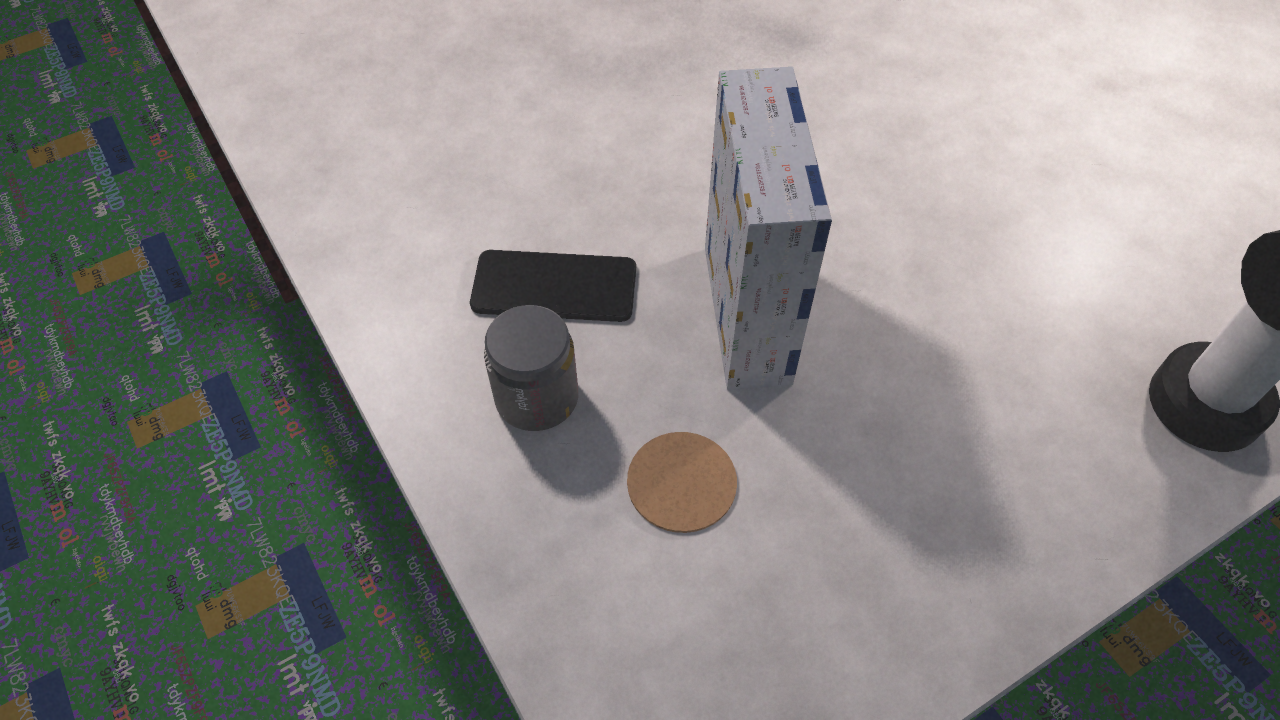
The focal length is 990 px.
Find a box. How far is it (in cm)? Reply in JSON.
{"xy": [763, 225], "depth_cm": 71.5}
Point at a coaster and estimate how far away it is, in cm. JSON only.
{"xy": [682, 482], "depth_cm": 84.5}
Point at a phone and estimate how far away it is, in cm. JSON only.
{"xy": [555, 284], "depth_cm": 95.8}
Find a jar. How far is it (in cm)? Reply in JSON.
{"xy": [531, 367], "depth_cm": 80.1}
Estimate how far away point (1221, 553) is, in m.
1.610
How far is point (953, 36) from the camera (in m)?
1.170
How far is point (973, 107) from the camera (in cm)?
110.4
